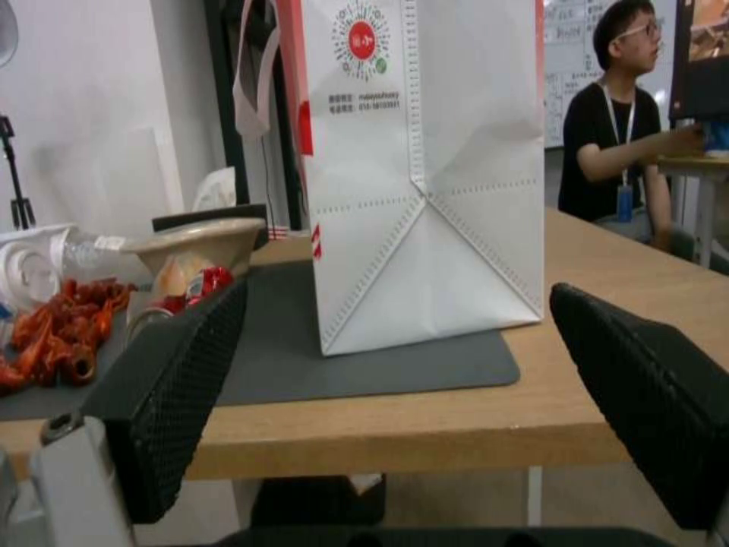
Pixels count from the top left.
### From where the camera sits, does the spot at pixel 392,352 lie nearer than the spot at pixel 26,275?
Yep

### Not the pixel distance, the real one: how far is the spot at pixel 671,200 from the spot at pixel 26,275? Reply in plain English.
Close to 123.6in.

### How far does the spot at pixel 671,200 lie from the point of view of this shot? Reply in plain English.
I'd say 94.7in.

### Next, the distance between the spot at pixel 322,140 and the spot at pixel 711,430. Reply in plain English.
That's roughly 10.2in.

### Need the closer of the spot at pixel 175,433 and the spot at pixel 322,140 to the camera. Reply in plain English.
Going with the spot at pixel 175,433.

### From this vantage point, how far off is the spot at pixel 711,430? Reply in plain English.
Estimated at 2.7in.

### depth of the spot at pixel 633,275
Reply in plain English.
Its depth is about 14.6in.

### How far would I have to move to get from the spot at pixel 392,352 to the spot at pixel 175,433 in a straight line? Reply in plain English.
They're about 9.3in apart.

